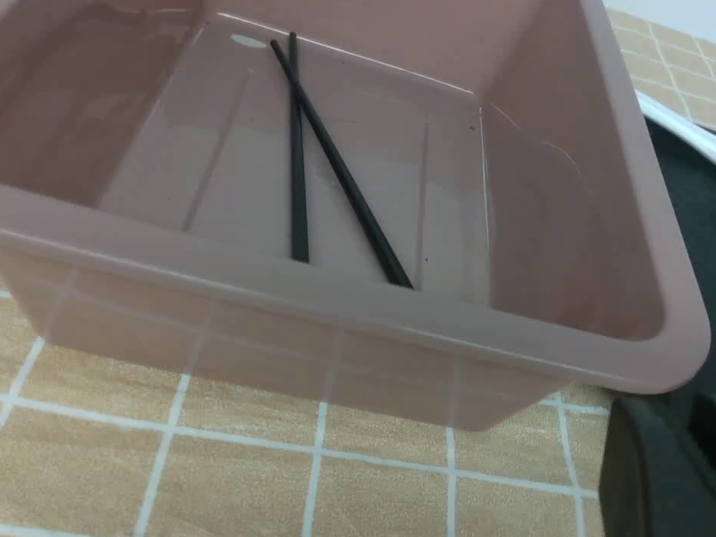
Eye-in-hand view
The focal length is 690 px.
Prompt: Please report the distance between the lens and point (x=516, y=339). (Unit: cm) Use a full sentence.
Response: The camera sees point (x=516, y=339) at a depth of 16.7 cm.

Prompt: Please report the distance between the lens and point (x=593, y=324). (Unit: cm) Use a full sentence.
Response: The camera sees point (x=593, y=324) at a depth of 22.5 cm.

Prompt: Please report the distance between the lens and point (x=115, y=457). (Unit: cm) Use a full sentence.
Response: The camera sees point (x=115, y=457) at a depth of 21.4 cm.

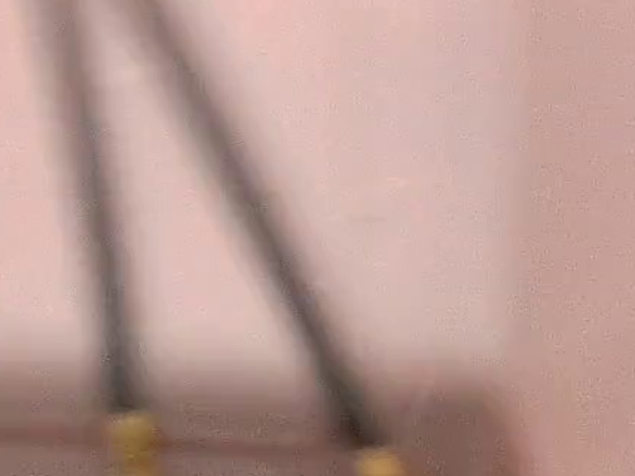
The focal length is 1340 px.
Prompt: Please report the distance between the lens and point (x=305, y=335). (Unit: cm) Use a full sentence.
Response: The camera sees point (x=305, y=335) at a depth of 30.0 cm.

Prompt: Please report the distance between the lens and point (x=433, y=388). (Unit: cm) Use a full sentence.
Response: The camera sees point (x=433, y=388) at a depth of 30.0 cm.

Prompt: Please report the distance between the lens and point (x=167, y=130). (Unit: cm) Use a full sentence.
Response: The camera sees point (x=167, y=130) at a depth of 30.0 cm.

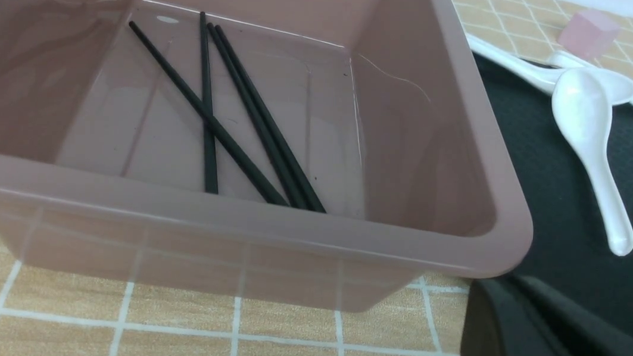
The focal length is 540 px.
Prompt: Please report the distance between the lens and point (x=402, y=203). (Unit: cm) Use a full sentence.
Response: The camera sees point (x=402, y=203) at a depth of 27.3 cm.

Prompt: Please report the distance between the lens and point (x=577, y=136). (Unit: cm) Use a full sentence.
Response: The camera sees point (x=577, y=136) at a depth of 40.1 cm.

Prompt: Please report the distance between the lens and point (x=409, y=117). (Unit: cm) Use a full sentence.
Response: The camera sees point (x=409, y=117) at a depth of 29.2 cm.

